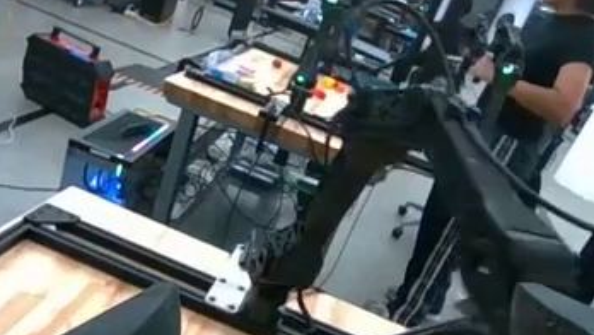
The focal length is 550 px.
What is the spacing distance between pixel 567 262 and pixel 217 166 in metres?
2.575

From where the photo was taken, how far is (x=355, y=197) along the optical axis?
64.9 centimetres

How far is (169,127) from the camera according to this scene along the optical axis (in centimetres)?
233.1

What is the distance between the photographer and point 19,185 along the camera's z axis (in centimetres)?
256.4

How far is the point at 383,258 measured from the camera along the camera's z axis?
316.5cm

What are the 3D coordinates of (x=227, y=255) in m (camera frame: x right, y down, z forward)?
(-0.119, 0.153, 0.946)

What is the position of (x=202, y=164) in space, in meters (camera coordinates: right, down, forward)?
(-0.480, -0.008, 2.820)

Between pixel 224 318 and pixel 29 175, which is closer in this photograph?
pixel 224 318

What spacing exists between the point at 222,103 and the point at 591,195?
4.549 metres

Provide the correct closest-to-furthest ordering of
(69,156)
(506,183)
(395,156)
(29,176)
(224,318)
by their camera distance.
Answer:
(506,183) < (395,156) < (224,318) < (69,156) < (29,176)

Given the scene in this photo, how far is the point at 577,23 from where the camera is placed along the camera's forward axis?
5.836ft

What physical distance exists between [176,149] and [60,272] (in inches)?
47.32

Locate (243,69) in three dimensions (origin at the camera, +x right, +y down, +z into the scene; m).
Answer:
(-0.210, -0.379, 2.207)

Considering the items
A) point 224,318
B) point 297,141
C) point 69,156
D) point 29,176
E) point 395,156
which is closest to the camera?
point 395,156

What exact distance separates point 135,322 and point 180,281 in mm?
782

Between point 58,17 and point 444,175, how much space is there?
526.0cm

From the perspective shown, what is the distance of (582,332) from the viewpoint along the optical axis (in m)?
0.081

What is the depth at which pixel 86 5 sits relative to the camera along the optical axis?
18.067ft

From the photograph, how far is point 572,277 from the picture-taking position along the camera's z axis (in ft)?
1.249

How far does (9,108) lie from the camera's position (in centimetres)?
326.2

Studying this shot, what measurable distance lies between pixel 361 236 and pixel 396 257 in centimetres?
24.9

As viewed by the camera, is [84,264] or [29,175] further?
[29,175]

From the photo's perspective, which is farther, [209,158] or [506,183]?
[209,158]
